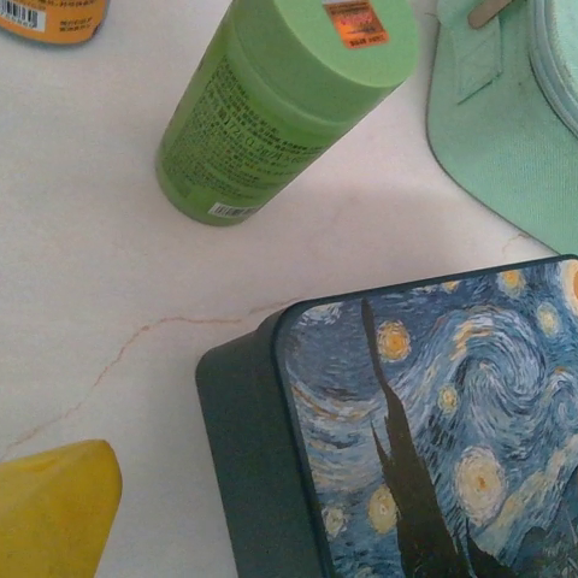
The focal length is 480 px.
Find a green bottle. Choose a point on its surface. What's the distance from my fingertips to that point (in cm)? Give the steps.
Where the fingertips would meet: pixel (349, 464), depth ≈ 9.4 cm
Green bottle: pixel (279, 101), depth ≈ 12.7 cm
Forward = object depth - fingertip depth = 12.7 - 9.4 = 3.3 cm
Right of the fingertips ≈ -1.8 cm
Down from the fingertips ≈ -8.5 cm
Distance = sqrt(forward^2 + right^2 + down^2) = sqrt(3.3^2 + (-1.8)^2 + (-8.5)^2) = 9.3 cm
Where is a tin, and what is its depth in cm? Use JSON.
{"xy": [461, 422], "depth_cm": 15.2}
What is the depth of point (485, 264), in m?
0.299
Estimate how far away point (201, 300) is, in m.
0.191
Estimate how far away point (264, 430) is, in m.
0.132
